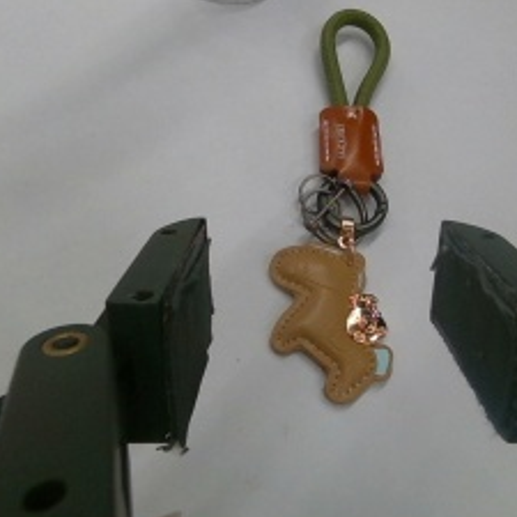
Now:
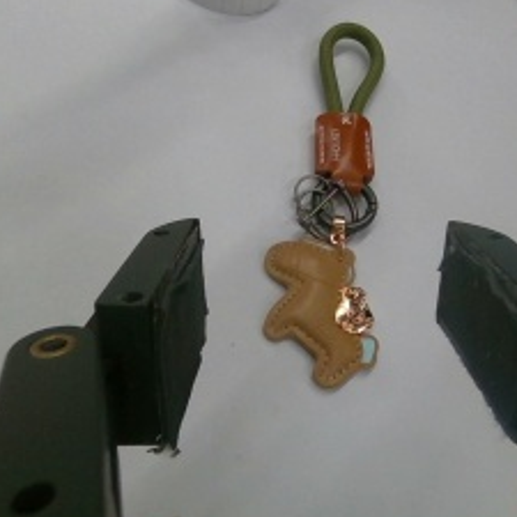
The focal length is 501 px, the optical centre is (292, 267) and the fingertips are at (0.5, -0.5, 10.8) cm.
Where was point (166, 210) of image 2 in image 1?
[164, 214]
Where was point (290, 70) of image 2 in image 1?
[290, 61]
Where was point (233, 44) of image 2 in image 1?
[229, 35]
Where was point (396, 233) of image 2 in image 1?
[408, 233]
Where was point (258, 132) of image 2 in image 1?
[259, 129]
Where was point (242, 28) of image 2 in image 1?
[238, 18]
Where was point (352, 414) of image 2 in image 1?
[365, 429]
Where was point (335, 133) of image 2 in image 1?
[340, 129]
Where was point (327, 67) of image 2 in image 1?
[330, 58]
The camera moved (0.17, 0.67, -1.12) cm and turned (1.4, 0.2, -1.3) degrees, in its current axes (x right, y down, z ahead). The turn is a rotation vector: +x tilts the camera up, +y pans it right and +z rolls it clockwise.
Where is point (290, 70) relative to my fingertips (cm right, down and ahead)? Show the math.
In image 1: (290, 61)
Lens distortion: small
Corrected for the turn = (290, 61) rotated by (-1.4, -0.2, 1.3) degrees = (293, 75)
Shift in y = 75 - 70 = 5 px, too small to triangulate
Estimated depth ≈ 24.4 cm
Right of the camera = (x - centre x) * depth / focal length = (290 - 292) * 24.4 / 501 = -0.1 cm
Down from the camera = (y - centre y) * depth / focal length = (70 - 267) * 24.4 / 501 = -9.6 cm
From the fingertips = (right, down, depth) - fingertips = (-0.1, -9.6, 24.4) - (0.5, -0.5, 10.8) = (-0.6, -9.1, 13.6) cm
If I closed now, would that point be between the fingertips? no
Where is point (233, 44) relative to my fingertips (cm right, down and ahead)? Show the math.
In image 1: (229, 35)
Lens distortion: small
Corrected for the turn = (229, 35) rotated by (-1.4, -0.2, 1.3) degrees = (233, 48)
Shift in y = 48 - 44 = 4 px, too small to triangulate
Estimated depth ≈ 24.4 cm
Right of the camera = (x - centre x) * depth / focal length = (233 - 292) * 24.4 / 501 = -2.9 cm
Down from the camera = (y - centre y) * depth / focal length = (44 - 267) * 24.4 / 501 = -10.9 cm
From the fingertips = (right, down, depth) - fingertips = (-2.9, -10.9, 24.4) - (0.5, -0.5, 10.8) = (-3.4, -10.4, 13.6) cm
If I closed now, would that point be between the fingertips? no
